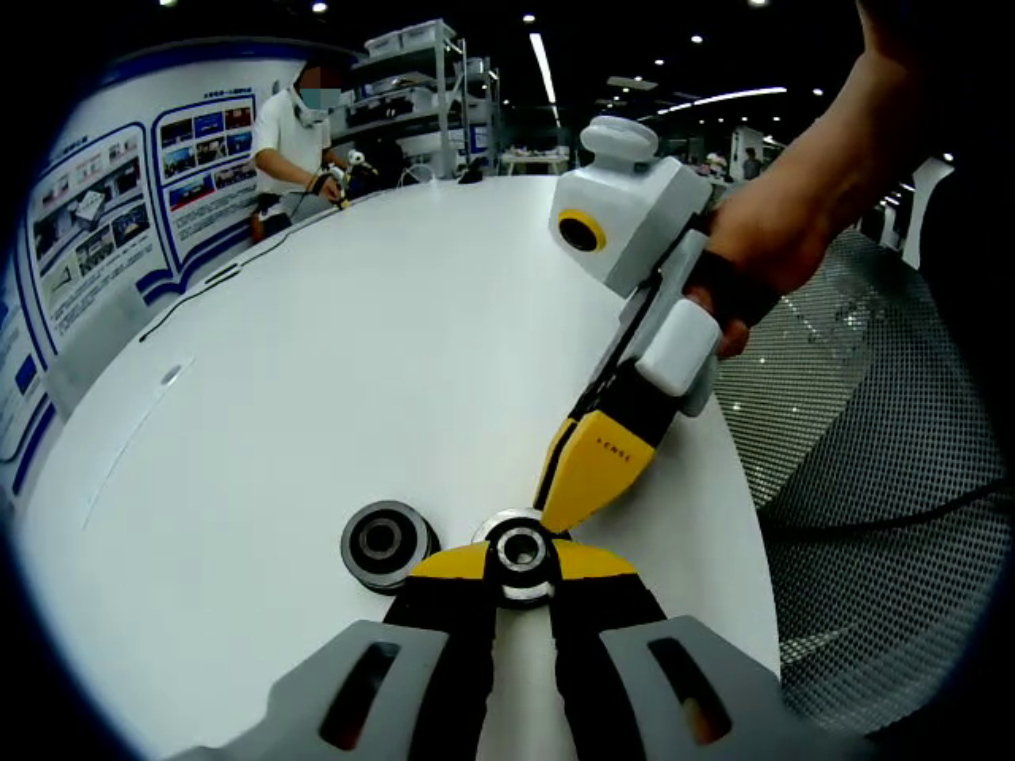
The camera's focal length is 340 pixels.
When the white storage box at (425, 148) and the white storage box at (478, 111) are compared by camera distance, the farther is the white storage box at (478, 111).
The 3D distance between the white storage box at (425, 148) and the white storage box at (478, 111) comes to 107.5 cm.
